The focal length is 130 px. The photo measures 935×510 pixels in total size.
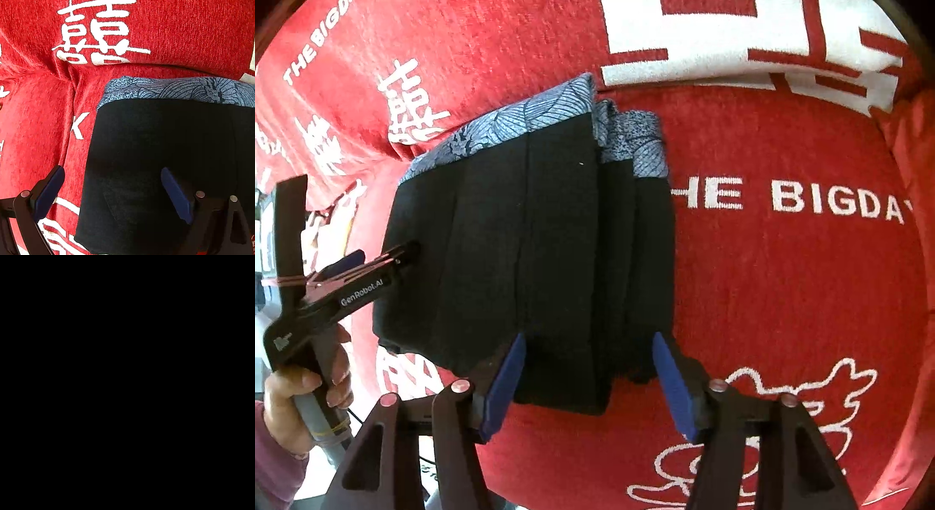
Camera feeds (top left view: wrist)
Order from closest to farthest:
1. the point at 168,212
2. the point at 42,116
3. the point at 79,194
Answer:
the point at 168,212, the point at 79,194, the point at 42,116

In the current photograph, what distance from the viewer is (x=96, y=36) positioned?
0.171 meters

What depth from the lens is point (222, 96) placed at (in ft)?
0.388

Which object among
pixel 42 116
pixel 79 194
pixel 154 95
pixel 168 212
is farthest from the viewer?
pixel 42 116

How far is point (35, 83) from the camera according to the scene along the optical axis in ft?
0.886

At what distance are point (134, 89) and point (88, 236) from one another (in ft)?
0.526

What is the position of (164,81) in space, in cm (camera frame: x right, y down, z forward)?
(4.1, -5.0, 13.3)

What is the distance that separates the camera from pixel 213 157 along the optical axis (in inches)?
4.12

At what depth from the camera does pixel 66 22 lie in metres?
0.161

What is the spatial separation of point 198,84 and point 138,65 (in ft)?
0.487

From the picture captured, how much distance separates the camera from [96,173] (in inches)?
4.61

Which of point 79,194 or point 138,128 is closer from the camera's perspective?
point 138,128

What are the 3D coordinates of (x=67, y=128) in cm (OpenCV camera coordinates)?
(-11.7, 0.3, 23.7)

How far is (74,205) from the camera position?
0.172 m

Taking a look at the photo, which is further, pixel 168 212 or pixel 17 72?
pixel 17 72

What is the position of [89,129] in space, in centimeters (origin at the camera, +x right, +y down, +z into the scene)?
(-6.2, 0.3, 21.2)

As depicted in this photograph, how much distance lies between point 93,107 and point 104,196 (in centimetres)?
16.0

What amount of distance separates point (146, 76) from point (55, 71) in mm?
187

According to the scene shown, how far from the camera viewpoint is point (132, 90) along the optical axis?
0.137 metres

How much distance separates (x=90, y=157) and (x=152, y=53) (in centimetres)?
16.5

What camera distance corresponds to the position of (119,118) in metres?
0.130

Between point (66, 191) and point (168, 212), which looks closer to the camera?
point (168, 212)

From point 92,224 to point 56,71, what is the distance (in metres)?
0.277
